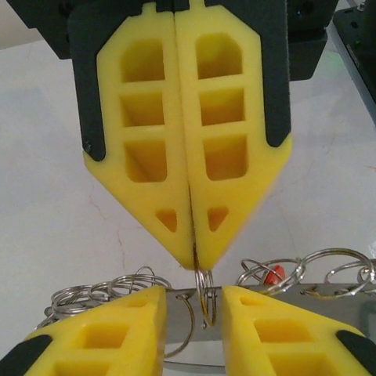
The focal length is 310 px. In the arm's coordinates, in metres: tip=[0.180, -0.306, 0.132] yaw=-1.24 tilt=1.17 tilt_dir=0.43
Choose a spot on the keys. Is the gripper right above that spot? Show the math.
Keys: at (344, 277)
Where the gripper would land: (193, 302)
Offset right in the picture ~ 0.074 m
Offset up in the picture ~ 0.051 m
Picture right, in the arm's axes = (cos(yaw), sin(yaw)) = (cos(-1.24), sin(-1.24)) = (0.325, -0.946)
Picture up, in the arm's axes = (-sin(yaw), cos(yaw)) = (0.946, 0.325)
Move = offset right * picture right + offset up * picture up = 0.074 * (0.325, -0.946) + 0.051 * (0.946, 0.325) = (0.072, -0.053) m
Target = tip + move = (0.180, -0.306) + (0.072, -0.053) = (0.252, -0.359) m
Distance to move = sqrt(0.072**2 + (-0.053)**2) = 0.089 m
Lined up (within 0.02 m)? 0.089 >= 0.02, so no
